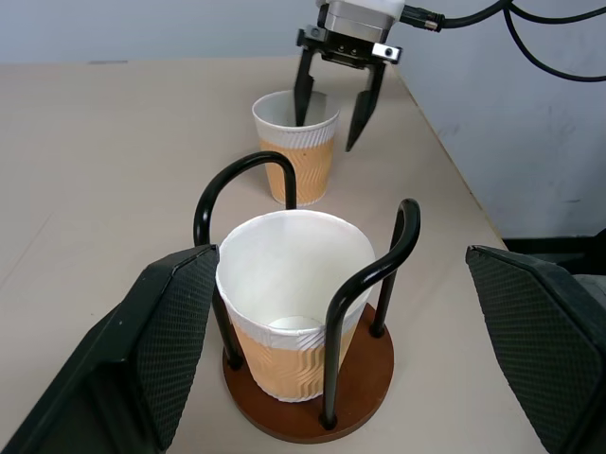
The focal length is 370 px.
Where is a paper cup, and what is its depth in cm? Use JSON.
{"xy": [285, 264], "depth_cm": 21.8}
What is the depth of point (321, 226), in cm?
19.9
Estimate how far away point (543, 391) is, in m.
0.072
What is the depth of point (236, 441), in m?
0.203
